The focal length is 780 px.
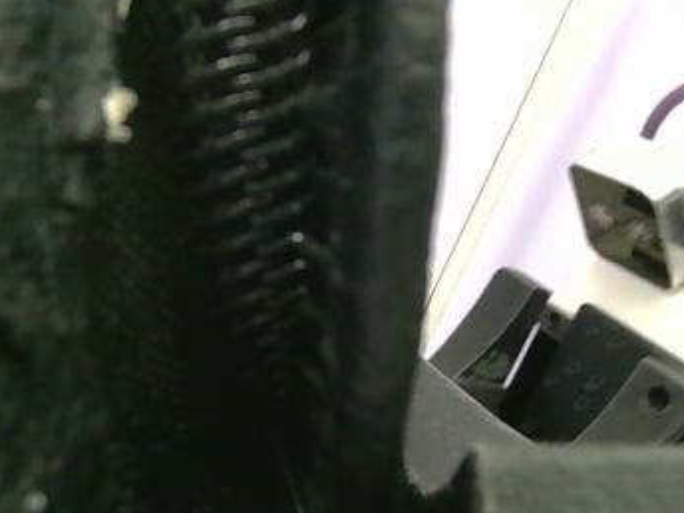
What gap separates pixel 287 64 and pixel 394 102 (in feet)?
0.04

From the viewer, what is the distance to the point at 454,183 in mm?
865

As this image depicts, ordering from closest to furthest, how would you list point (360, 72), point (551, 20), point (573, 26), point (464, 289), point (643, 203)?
point (360, 72) → point (643, 203) → point (573, 26) → point (551, 20) → point (464, 289)

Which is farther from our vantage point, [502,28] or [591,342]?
[502,28]

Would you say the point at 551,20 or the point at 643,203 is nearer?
the point at 643,203

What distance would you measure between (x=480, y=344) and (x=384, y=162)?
21.8cm

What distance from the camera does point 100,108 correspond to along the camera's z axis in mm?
62

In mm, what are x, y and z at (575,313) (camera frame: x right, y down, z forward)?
(78, 19, 262)

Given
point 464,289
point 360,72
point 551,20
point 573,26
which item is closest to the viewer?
point 360,72

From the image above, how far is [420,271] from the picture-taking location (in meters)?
0.07

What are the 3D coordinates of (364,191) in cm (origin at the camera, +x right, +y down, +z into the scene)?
(0.2, -0.5, 6.4)

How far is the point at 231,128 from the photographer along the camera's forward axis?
68 millimetres

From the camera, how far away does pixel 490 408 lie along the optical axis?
0.27 metres

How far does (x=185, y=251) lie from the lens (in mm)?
71

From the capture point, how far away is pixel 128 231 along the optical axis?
2.67 inches

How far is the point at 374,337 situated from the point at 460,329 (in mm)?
220

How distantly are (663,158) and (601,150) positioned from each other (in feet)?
0.07

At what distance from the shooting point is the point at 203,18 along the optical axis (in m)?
0.07

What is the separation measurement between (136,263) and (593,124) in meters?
0.77

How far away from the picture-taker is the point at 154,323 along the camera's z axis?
0.233ft

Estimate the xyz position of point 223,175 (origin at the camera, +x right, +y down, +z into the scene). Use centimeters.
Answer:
(-1.1, -0.7, 6.9)

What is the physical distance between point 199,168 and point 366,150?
0.02 metres

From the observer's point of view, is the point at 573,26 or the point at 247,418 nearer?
the point at 247,418
